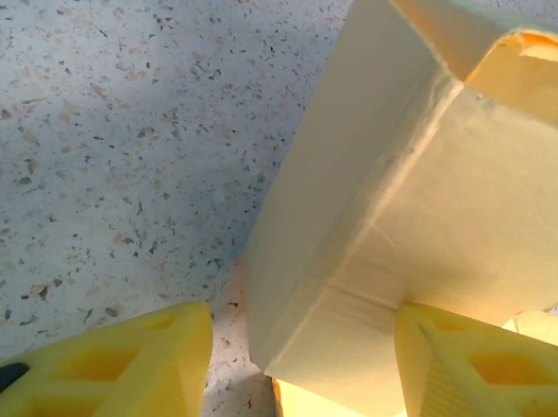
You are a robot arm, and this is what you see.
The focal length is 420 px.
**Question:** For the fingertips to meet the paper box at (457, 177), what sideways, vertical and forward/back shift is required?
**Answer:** right: 0.026 metres, up: 0.040 metres and back: 0.004 metres

